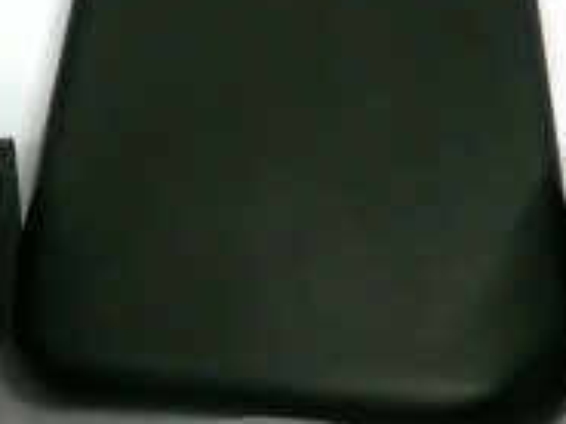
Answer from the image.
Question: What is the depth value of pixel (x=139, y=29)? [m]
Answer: Its depth is about 0.100 m.

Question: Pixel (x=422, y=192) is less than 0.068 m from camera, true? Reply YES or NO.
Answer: NO

